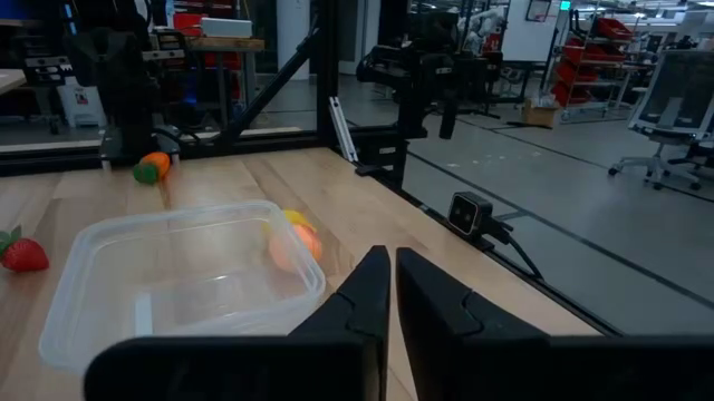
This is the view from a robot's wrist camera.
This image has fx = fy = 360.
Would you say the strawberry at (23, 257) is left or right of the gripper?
The answer is left.
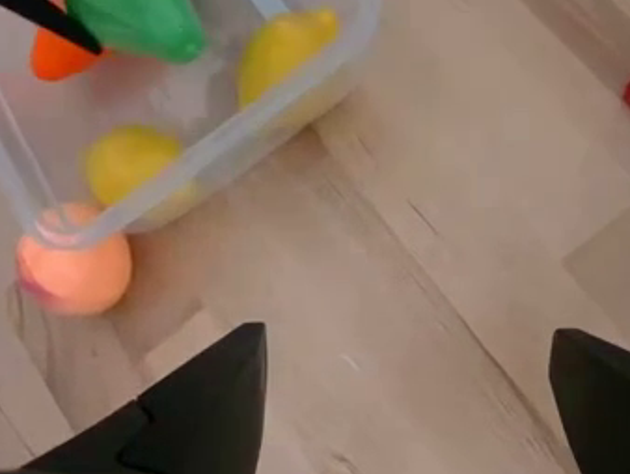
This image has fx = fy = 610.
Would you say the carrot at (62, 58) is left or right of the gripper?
The answer is left.
